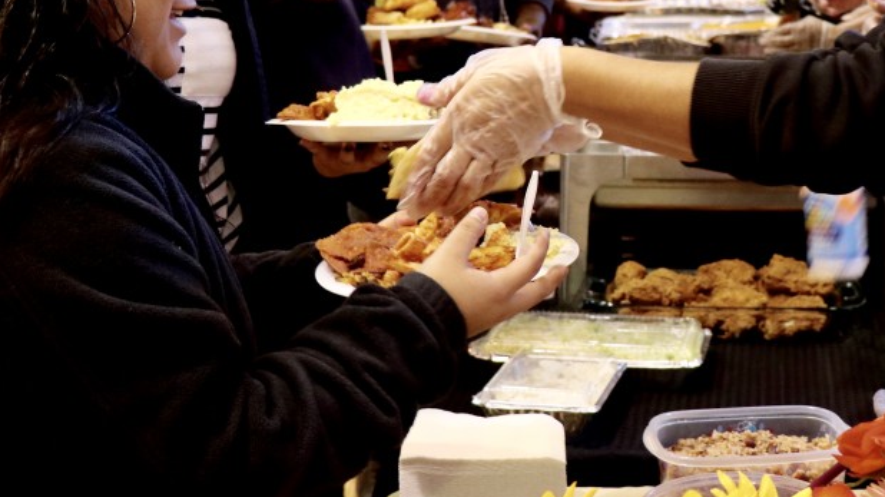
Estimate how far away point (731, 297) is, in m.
2.461
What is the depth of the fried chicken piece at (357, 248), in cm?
183.7
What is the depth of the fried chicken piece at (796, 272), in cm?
252.9
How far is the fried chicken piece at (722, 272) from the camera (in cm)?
256.2
